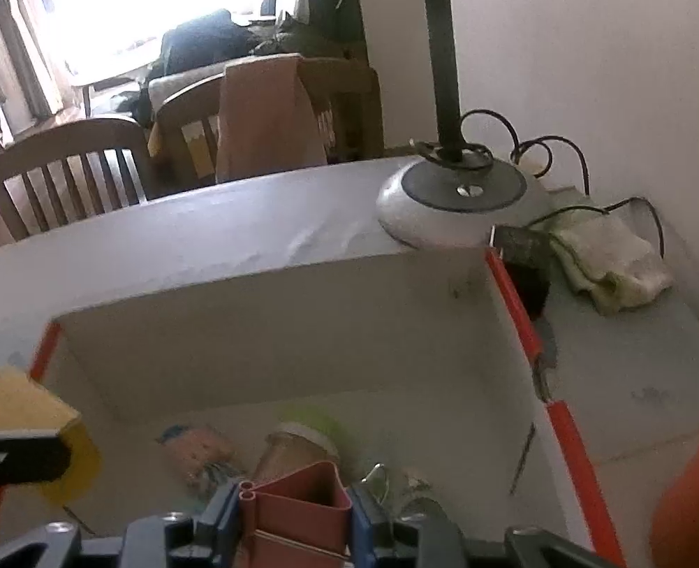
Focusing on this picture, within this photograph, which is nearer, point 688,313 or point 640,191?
point 688,313

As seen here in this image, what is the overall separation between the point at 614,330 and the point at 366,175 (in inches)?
13.50

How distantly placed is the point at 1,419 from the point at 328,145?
99.7cm

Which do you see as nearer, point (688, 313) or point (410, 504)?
point (410, 504)

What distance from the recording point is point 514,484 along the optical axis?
27.2cm

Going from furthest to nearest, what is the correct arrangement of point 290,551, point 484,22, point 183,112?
point 183,112 > point 484,22 > point 290,551

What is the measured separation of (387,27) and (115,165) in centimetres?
134.2

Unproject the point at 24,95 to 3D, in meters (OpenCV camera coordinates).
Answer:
(-3.039, -1.983, 4.110)

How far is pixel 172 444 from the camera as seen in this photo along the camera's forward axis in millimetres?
307

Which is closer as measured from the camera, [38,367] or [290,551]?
[290,551]

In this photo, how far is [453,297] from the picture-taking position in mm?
320

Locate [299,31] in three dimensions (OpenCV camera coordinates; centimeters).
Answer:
(-16.4, -96.4, 180.7)

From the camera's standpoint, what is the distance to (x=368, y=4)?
1.847 meters

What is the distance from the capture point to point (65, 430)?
0.541 feet

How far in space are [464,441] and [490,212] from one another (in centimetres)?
23.5

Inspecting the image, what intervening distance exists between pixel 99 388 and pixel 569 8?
680 mm

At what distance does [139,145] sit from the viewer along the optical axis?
3.131 ft

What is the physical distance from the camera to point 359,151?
1.103 meters

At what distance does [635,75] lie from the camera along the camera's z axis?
0.481m

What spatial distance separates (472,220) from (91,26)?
5.024 meters

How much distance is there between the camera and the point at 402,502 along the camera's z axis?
0.274 m

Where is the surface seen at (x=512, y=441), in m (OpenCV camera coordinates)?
(0.095, 0.087, 0.278)

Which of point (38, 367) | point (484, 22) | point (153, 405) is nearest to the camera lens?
point (38, 367)
